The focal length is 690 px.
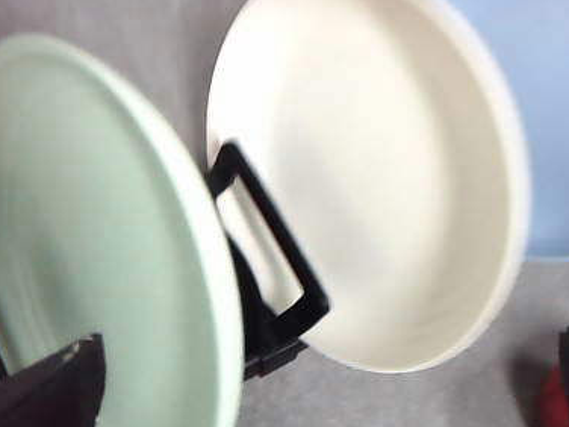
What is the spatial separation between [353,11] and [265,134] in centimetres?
9.3

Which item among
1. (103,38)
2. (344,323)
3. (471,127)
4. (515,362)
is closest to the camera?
(471,127)

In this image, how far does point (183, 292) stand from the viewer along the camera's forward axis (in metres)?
0.255

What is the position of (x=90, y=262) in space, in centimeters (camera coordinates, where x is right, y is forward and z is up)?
(-8.4, 30.4, -2.1)

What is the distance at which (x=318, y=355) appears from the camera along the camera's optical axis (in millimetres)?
407

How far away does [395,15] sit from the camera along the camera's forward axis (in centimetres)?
30.0

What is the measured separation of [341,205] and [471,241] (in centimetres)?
9.0

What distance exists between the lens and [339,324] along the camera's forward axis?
36.3 cm

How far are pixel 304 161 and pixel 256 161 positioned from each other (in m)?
0.033

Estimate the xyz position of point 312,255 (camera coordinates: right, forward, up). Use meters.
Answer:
(0.016, 0.379, -0.023)

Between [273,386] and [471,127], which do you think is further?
[273,386]

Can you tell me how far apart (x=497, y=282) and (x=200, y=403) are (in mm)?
125

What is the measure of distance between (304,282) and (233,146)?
0.084 m

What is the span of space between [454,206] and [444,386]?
163mm

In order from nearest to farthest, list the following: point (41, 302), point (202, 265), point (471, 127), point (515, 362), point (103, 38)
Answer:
point (202, 265) → point (471, 127) → point (41, 302) → point (515, 362) → point (103, 38)

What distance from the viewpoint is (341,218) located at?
14.24 inches

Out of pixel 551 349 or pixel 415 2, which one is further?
pixel 551 349

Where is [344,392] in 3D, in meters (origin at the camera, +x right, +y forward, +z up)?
(0.035, 0.400, -0.105)

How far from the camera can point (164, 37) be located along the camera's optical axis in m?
0.480

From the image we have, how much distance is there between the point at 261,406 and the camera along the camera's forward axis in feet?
1.264

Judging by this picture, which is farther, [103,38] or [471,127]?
[103,38]

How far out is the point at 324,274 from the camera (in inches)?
14.72

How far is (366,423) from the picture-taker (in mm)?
395
